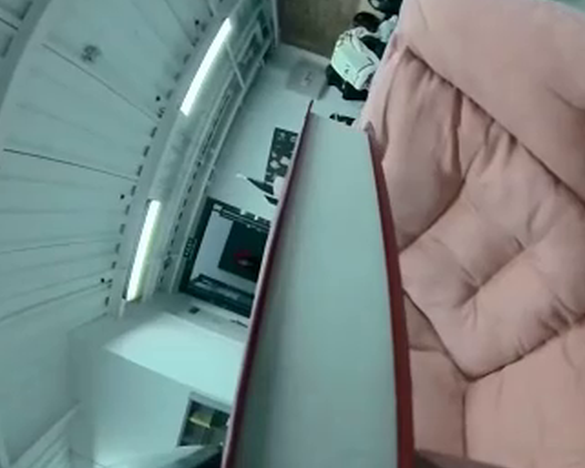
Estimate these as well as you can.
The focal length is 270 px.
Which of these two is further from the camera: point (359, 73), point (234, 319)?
point (234, 319)
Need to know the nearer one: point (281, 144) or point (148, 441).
point (281, 144)
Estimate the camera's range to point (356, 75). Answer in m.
2.19
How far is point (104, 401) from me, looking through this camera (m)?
2.30
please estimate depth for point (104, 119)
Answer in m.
2.25
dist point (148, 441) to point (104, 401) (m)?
0.67
